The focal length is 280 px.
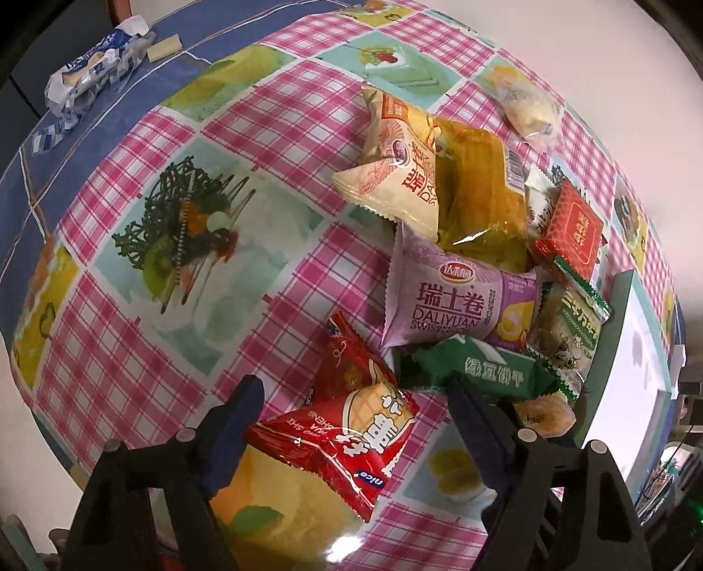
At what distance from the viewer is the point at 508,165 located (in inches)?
4.90

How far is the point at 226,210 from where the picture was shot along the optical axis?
5.19 inches

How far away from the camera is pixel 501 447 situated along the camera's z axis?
0.06 meters

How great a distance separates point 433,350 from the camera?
11.2 centimetres

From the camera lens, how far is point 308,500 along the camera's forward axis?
0.11 m

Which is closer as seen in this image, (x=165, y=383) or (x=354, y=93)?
(x=165, y=383)

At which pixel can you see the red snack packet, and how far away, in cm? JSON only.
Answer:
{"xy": [341, 440], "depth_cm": 8.1}

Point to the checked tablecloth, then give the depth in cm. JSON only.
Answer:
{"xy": [174, 338], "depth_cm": 11.4}

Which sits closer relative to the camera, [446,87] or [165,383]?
[165,383]

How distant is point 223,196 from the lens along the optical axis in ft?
0.44

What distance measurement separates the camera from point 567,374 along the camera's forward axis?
11.3 cm

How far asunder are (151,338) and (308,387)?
85 millimetres

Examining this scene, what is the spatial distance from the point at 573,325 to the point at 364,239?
126 mm

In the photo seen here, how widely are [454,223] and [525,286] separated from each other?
50 mm

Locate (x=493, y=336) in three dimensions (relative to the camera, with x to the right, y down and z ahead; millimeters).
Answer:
(67, 23, 118)

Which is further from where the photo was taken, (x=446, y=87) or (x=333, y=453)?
(x=446, y=87)

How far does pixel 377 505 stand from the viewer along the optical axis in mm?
115

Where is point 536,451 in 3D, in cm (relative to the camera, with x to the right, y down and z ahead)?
(5.4, 4.7, 5.7)

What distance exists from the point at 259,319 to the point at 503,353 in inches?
4.53
